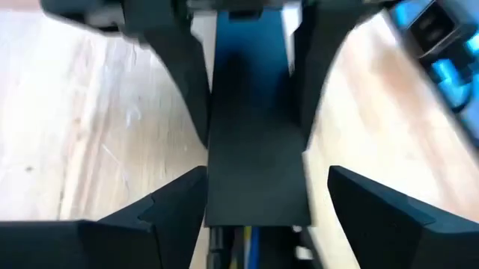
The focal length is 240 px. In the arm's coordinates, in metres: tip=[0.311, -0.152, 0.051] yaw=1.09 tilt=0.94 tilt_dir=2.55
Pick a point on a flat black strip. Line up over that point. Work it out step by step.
Flat black strip: pixel (254, 149)
Going straight down, the gripper lands at: (260, 185)
Offset right in the image ≈ -0.002 m
Offset up in the image ≈ 0.019 m
Image right, in the arm's axes = (cos(yaw), sin(yaw)) = (cos(1.09), sin(1.09)) = (0.462, 0.887)
Image up, in the arm's axes = (-sin(yaw), cos(yaw)) = (-0.887, 0.462)
Move = offset right · image right + offset up · image up = -0.002 · (0.462, 0.887) + 0.019 · (-0.887, 0.462) = (-0.018, 0.007) m
Target = tip + move = (0.311, -0.152) + (-0.018, 0.007) = (0.293, -0.145) m
Distance to move = √((-0.018)² + 0.007²) = 0.019 m
Lined up already (within 0.02 m)? 0.019 < 0.02, so yes
